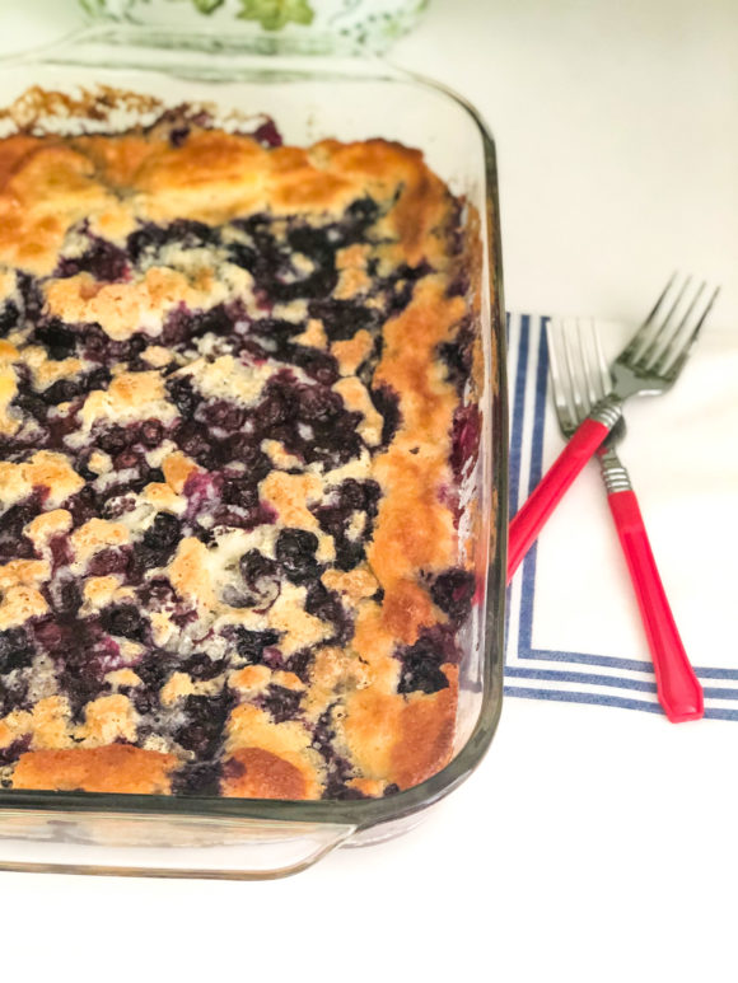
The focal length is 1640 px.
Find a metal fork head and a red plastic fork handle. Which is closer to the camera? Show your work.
Metal fork head: pixel (578, 373), depth ≈ 73.5 cm
Red plastic fork handle: pixel (657, 616), depth ≈ 66.4 cm
Comparison: 66.4 < 73.5
Answer: red plastic fork handle
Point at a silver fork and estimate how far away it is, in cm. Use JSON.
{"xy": [654, 607], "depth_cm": 66.6}
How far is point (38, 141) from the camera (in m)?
0.77
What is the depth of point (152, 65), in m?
0.77
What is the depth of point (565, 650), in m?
0.67
